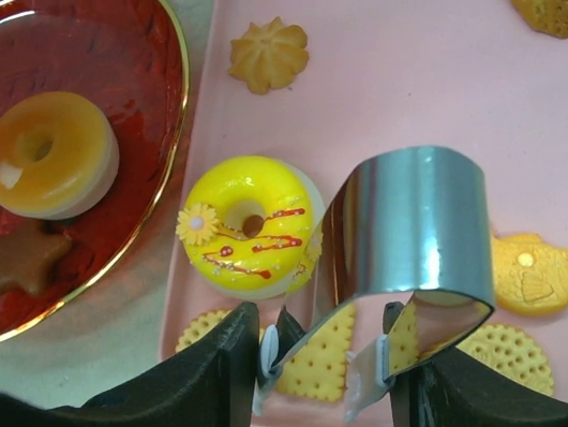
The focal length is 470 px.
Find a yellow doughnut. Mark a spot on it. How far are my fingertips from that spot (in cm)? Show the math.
Where the fingertips would meet: at (322, 312), depth ≈ 15.0 cm
Yellow doughnut: at (51, 150), depth ≈ 22.7 cm
Ahead = object depth − fingertip depth = 22.7 − 15.0 = 7.7 cm
Right of the fingertips ≈ -13.4 cm
Down from the fingertips ≈ -7.1 cm
Distance = √(ahead² + right² + down²) = √(7.7² + (-13.4)² + (-7.1)²) = 17.0 cm
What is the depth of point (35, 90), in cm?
27.4
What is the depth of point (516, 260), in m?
0.204
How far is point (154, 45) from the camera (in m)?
0.249
